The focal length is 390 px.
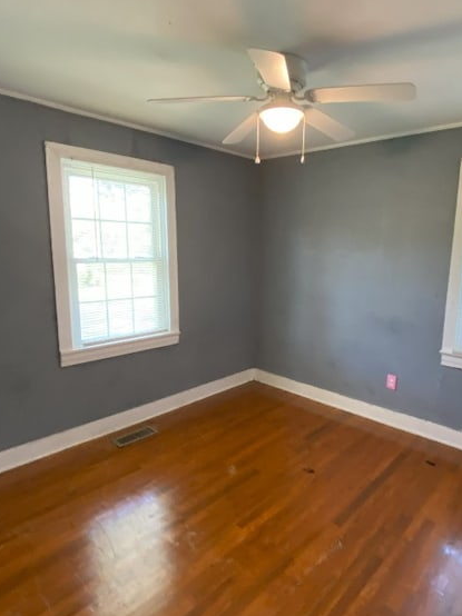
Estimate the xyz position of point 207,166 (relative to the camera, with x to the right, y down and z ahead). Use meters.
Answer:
(-0.18, -1.27, 3.63)

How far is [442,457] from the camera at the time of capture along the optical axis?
2.68 m

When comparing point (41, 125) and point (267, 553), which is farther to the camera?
point (41, 125)

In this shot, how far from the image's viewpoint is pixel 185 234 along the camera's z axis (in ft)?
11.6

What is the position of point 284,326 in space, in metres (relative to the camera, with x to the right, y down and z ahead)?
(0.58, 0.20, 4.03)

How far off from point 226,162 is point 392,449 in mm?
2889

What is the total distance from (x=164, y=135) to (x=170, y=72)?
1.19 metres

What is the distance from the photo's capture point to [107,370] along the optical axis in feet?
10.5

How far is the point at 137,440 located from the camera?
122 inches

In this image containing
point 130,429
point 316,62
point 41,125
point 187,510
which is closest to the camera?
point 316,62

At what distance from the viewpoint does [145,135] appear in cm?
320

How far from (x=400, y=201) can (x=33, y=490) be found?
324 centimetres

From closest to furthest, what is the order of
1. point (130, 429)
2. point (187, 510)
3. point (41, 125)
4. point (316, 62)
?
point (316, 62) → point (187, 510) → point (41, 125) → point (130, 429)

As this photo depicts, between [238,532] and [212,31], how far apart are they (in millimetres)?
2385

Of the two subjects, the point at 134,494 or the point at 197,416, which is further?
the point at 197,416

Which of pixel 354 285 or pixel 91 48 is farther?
pixel 354 285

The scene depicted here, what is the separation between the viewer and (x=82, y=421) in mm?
3092

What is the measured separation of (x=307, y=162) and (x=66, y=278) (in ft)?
7.50

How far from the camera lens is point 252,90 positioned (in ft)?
7.58

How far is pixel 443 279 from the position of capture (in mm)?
2810

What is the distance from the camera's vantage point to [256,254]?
416 cm

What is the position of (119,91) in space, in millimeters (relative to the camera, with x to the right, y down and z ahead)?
(-635, -1272, 2464)

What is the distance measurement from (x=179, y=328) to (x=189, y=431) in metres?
0.92
